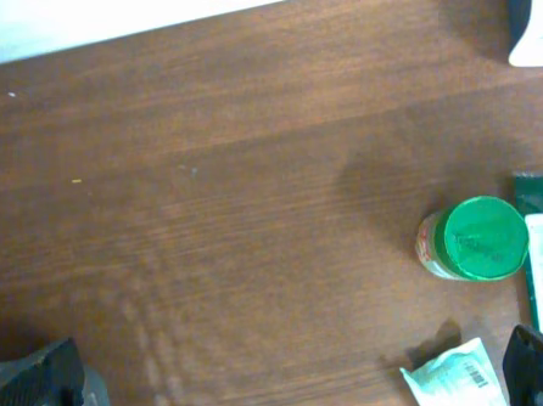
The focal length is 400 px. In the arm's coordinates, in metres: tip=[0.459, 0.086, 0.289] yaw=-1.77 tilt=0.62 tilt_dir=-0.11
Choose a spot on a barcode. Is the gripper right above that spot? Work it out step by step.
Barcode: pixel (479, 378)
Going straight down, the gripper lands at: (301, 302)
Offset right in the image ≈ 0.154 m
Offset up in the image ≈ -0.062 m
Image right, in the arm's axes = (cos(yaw), sin(yaw)) = (cos(-1.77), sin(-1.77)) = (-0.198, -0.980)
Image up, in the arm's axes = (-sin(yaw), cos(yaw)) = (0.980, -0.198)
Move = offset right * image right + offset up * image up = 0.154 * (-0.198, -0.980) + (-0.062) * (0.980, -0.198) = (-0.091, -0.139) m
Target = tip + move = (0.459, 0.086) + (-0.091, -0.139) = (0.368, -0.053) m
Length of the move = sqrt((-0.091)^2 + (-0.139)^2) = 0.166 m
Lined up (within 0.02 m)? 0.166 >= 0.02, so no
